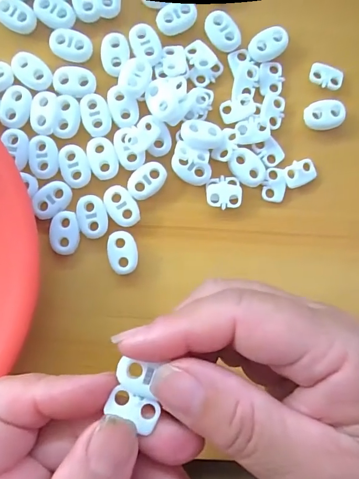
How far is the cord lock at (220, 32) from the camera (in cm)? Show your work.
Edges: (209, 14), (235, 49)
Physical size ≈ 2.4 cm
Size in the image = sqrt((235 - 209)^2 + (49 - 14)^2) = 44 px
Focal length ≈ 380 px
Depth = focal length * physical size / size in the image = 380 * 2.4 / 44 = 20.7 cm
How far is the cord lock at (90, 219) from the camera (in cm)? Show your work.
Edges: (92, 194), (92, 239)
Physical size ≈ 2.3 cm
Size in the image = 239 - 194 = 45 px
Depth = focal length * physical size / size in the image = 380 * 2.3 / 45 = 19.4 cm
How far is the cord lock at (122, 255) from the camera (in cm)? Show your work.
Edges: (122, 230), (122, 275)
Physical size ≈ 2.3 cm
Size in the image = 275 - 230 = 45 px
Depth = focal length * physical size / size in the image = 380 * 2.3 / 45 = 19.4 cm
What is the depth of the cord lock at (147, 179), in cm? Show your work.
Edges: (129, 193), (164, 167)
Physical size ≈ 2.3 cm
Size in the image = sqrt((164 - 129)^2 + (193 - 167)^2) = 44 px
Depth = focal length * physical size / size in the image = 380 * 2.3 / 44 = 19.9 cm
